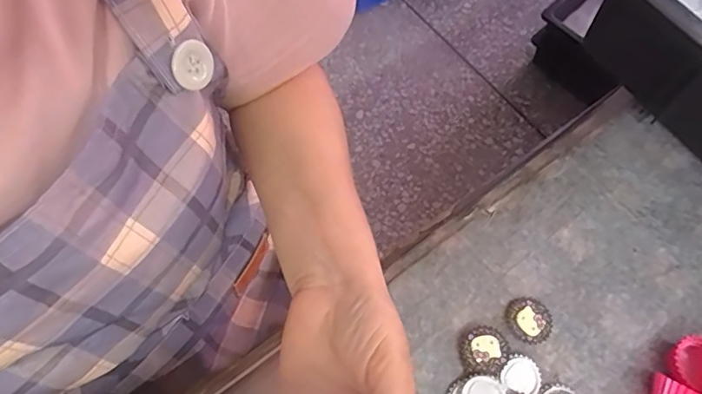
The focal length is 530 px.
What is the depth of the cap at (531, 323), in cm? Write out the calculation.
Edge pixels: (505, 320), (552, 320)
Actual span ~ 3.0 cm
Span in the image = 552 - 505 = 47 px
Distance from the camera = focal length * actual span / span in the image = 530 * 3.0 / 47 = 33.8 cm
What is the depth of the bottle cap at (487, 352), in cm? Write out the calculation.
Edge pixels: (458, 349), (510, 349)
Actual span ~ 3.3 cm
Span in the image = 510 - 458 = 52 px
Distance from the camera = focal length * actual span / span in the image = 530 * 3.3 / 52 = 33.6 cm
